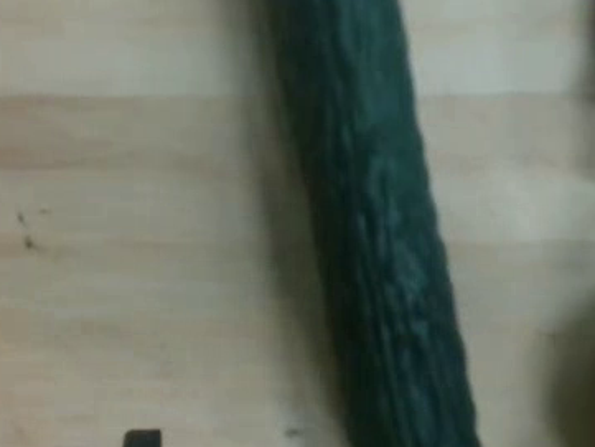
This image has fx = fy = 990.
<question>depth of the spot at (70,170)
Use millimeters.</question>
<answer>304</answer>
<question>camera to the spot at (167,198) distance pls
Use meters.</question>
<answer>0.304</answer>
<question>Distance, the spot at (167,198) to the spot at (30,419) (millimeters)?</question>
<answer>78</answer>
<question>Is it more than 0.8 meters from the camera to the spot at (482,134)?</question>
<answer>No</answer>
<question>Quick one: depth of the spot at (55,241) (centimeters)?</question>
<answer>29.7</answer>
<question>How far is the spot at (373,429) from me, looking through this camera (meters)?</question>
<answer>0.279</answer>
